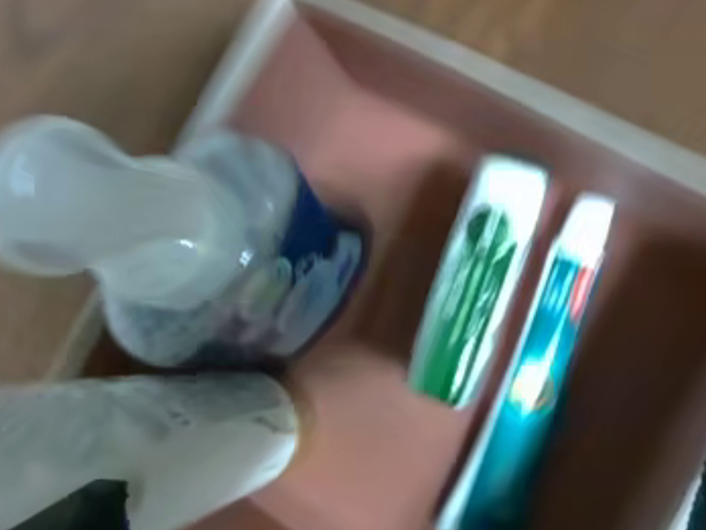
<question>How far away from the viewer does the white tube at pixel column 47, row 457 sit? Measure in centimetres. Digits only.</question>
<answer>15.6</answer>
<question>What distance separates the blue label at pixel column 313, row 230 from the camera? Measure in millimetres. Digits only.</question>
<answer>225</answer>
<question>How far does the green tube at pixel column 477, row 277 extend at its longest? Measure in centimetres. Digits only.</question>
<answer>8.6</answer>
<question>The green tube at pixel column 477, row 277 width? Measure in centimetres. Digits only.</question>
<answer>2.6</answer>
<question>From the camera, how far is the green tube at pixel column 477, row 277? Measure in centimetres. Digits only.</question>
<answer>22.7</answer>
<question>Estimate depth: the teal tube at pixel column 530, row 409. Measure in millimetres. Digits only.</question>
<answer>257</answer>
